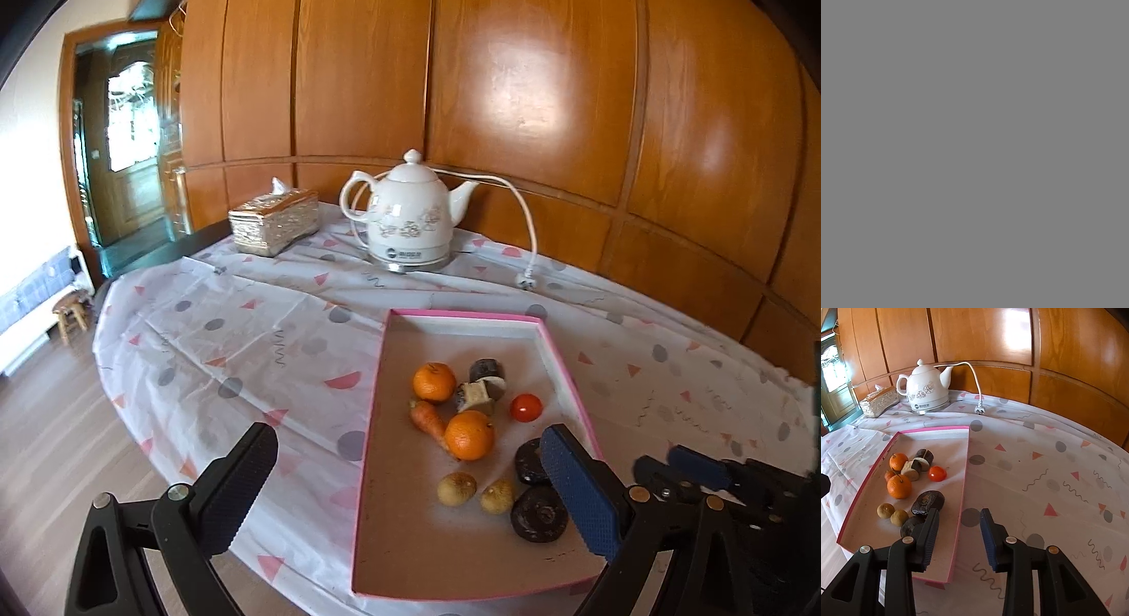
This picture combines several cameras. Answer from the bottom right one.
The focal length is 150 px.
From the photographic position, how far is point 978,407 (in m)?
0.42

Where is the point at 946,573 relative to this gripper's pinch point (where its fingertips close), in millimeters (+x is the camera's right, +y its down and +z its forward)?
(-18, 90, 13)

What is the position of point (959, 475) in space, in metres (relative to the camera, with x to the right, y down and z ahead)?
(-0.027, 0.025, 0.254)

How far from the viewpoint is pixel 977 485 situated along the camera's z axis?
0.803 feet

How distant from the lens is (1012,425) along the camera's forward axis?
1.153ft

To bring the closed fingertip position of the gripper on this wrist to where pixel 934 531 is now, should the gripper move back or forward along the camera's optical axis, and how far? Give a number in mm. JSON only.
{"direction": "back", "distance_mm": 36}

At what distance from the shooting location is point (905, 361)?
538 mm

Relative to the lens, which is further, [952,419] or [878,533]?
[952,419]

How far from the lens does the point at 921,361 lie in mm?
390

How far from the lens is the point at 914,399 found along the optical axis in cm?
43.6

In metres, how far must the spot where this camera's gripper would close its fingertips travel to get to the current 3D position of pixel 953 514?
0.08

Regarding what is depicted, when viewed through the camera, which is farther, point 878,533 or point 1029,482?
point 1029,482

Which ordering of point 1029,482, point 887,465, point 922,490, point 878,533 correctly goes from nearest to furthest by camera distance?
1. point 878,533
2. point 922,490
3. point 1029,482
4. point 887,465

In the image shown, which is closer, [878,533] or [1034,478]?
[878,533]

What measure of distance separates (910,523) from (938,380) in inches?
17.34

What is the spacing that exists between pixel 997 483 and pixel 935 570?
6.64 inches

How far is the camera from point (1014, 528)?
19.0 centimetres

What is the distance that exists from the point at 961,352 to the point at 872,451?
1.478ft

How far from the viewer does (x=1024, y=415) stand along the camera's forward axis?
419 mm

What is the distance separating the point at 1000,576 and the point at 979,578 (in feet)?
0.09

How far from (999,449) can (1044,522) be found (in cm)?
17.9

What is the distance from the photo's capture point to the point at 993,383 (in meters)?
0.46

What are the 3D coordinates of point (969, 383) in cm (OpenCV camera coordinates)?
(-1.6, -30.2, 49.9)

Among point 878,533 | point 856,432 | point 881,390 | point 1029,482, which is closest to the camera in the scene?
point 878,533

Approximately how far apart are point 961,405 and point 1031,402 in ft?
0.81

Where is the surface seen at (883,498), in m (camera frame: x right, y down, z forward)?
(-0.164, 0.065, 0.218)

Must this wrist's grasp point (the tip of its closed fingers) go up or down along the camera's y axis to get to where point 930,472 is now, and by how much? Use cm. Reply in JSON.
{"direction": "up", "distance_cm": 3.0}
